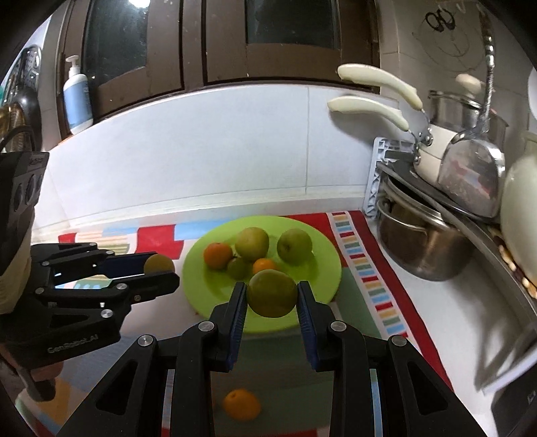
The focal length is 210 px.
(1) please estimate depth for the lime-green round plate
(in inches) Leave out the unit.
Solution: 9.9
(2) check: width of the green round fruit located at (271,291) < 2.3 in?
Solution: Yes.
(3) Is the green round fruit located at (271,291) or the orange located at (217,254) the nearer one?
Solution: green round fruit
